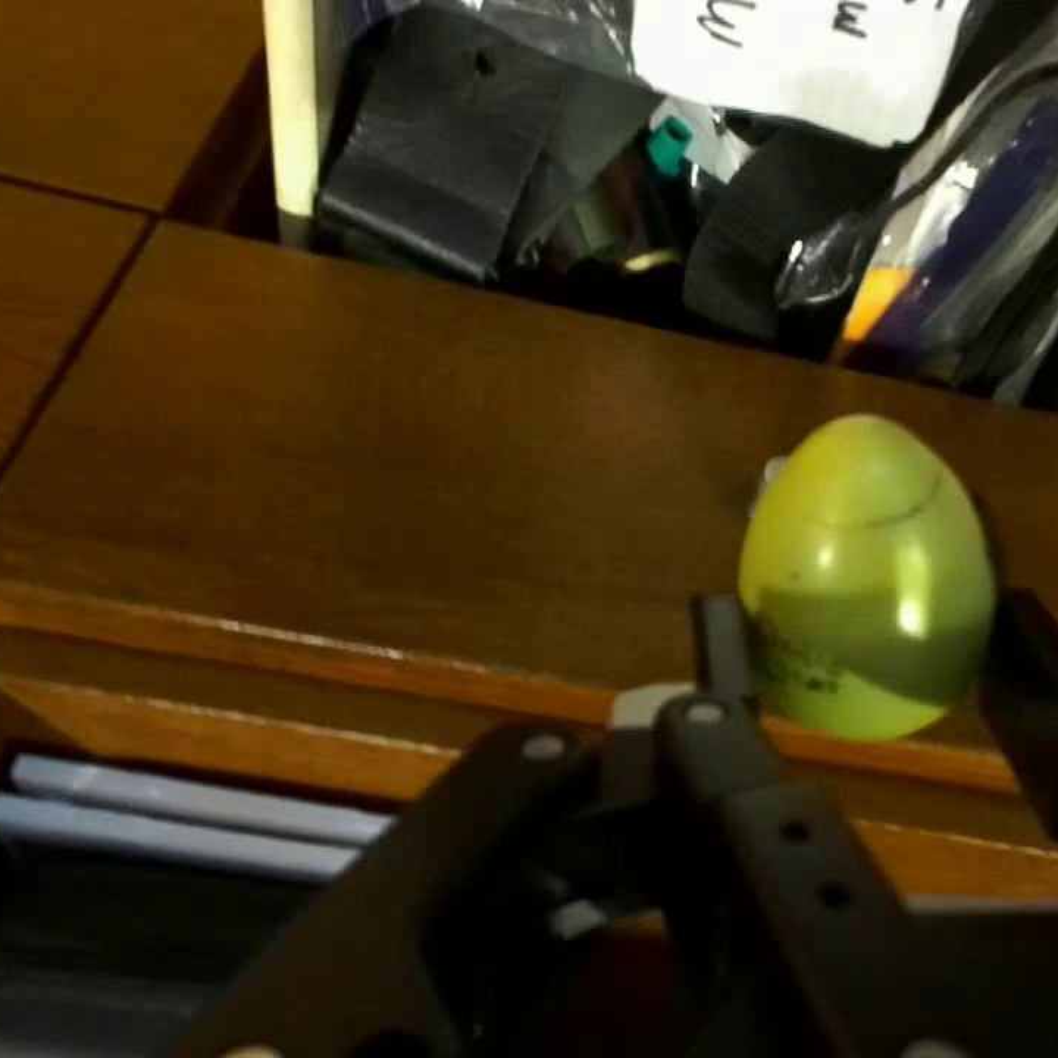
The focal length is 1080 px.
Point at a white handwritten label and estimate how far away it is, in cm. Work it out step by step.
Position in the image: (833, 63)
Endpoints: (638, 73), (944, 73)
Span in the image = 944 - 638 = 306 px
Actual span ≈ 8.1 cm
Depth = focal length * actual span / span in the image = 1080 * 8.1 / 306 = 28.6 cm
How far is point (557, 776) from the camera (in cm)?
11.2
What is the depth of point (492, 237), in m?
0.312
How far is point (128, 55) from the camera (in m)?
0.333
